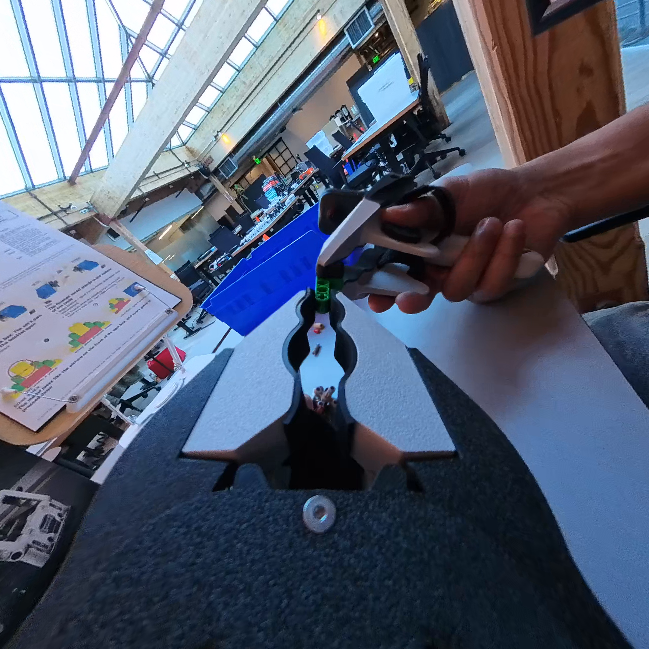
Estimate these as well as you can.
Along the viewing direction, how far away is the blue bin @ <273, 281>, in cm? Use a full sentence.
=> Measured from the camera, the blue bin @ <273, 281> is 45.8 centimeters away.
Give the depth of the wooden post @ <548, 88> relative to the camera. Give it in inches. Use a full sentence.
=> The range from the camera to the wooden post @ <548, 88> is 20.3 inches.
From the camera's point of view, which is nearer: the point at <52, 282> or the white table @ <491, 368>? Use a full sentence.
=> Of the white table @ <491, 368> and the point at <52, 282>, the one nearer the lens is the white table @ <491, 368>.
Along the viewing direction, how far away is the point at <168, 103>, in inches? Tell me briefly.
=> The point at <168, 103> is at a depth of 187.1 inches.
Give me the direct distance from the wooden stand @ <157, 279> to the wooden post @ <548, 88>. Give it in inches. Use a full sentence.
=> The distance from the wooden stand @ <157, 279> to the wooden post @ <548, 88> is 33.1 inches.
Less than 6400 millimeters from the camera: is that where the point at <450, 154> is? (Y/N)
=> Y.
